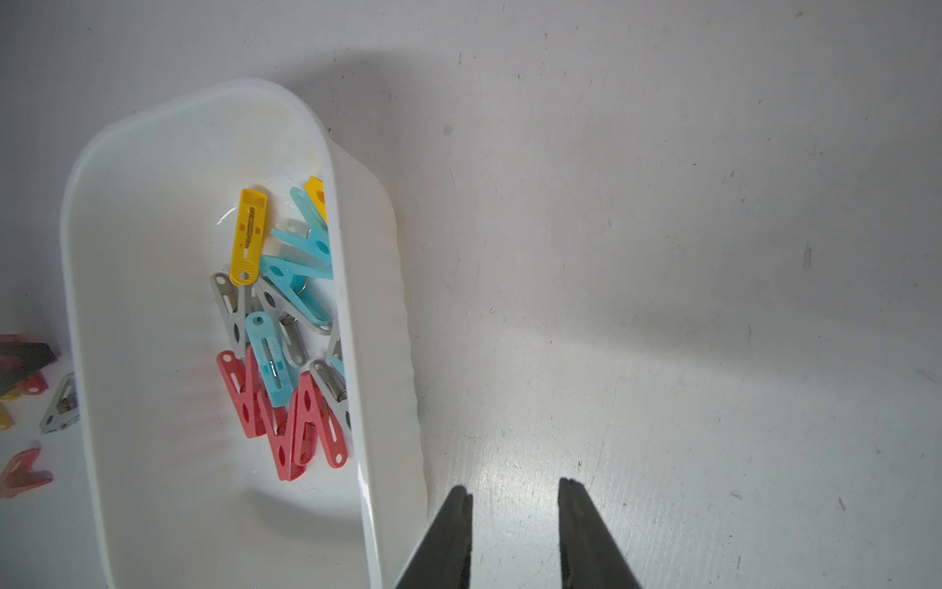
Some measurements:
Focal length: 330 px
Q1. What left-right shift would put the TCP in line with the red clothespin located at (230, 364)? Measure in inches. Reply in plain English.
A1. Taken left-right from the claw, the red clothespin located at (230, 364) is located 6.5 inches left.

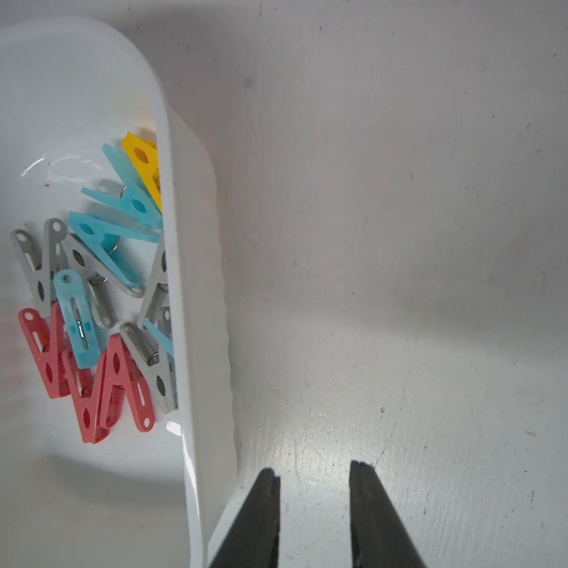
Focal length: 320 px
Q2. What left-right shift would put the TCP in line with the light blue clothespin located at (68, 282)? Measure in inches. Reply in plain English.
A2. Taken left-right from the claw, the light blue clothespin located at (68, 282) is located 4.9 inches left.

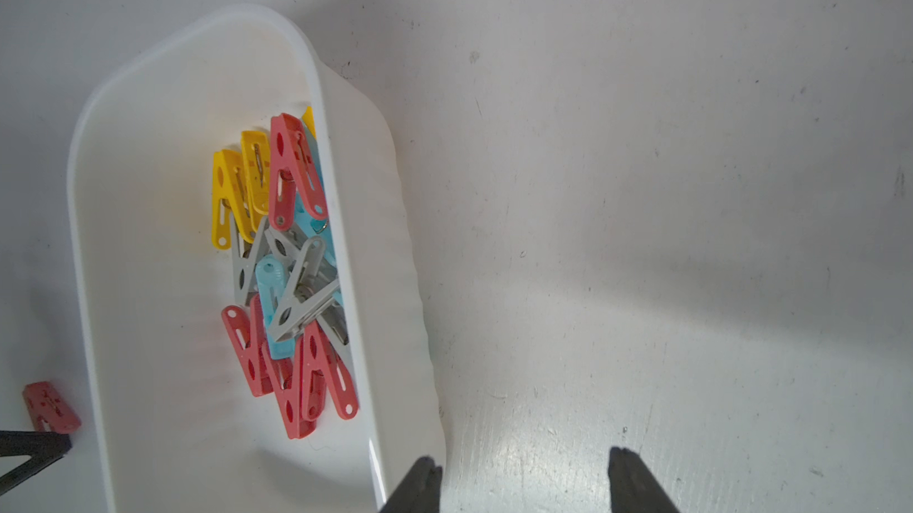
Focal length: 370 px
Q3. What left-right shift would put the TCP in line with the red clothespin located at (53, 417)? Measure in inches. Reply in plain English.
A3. Taken left-right from the claw, the red clothespin located at (53, 417) is located 13.2 inches left.

